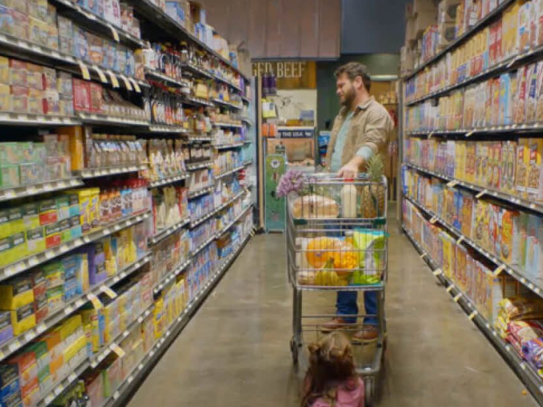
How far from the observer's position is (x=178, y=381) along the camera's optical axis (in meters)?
4.35

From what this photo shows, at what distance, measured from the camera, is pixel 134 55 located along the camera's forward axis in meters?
4.51

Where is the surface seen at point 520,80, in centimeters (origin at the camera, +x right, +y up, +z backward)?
(172, 85, -440)

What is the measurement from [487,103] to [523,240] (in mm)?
1480

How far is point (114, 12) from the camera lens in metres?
4.04

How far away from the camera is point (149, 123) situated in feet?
15.6

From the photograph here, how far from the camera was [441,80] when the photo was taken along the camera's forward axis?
745 cm

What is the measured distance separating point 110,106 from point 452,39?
4.46 metres

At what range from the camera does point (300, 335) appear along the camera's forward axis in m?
4.51

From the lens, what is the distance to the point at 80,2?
11.8 feet

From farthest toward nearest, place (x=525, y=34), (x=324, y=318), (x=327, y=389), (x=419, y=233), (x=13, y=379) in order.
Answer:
(x=419, y=233) > (x=324, y=318) > (x=525, y=34) > (x=327, y=389) > (x=13, y=379)

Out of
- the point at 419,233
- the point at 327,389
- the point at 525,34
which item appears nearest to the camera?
the point at 327,389

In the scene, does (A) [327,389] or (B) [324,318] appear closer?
(A) [327,389]

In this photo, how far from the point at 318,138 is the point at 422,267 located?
23.8 ft

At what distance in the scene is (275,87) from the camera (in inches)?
485

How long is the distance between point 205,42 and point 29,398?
4746mm

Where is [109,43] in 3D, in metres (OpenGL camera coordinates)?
(-0.97, 0.95, -4.01)

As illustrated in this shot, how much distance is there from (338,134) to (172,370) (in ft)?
7.27

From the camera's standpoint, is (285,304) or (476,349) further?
(285,304)

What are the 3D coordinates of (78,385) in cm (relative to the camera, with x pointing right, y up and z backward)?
(-100, -95, -338)

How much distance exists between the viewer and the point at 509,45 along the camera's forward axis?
464 centimetres

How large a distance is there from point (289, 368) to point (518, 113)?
94.4 inches

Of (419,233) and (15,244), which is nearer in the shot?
(15,244)
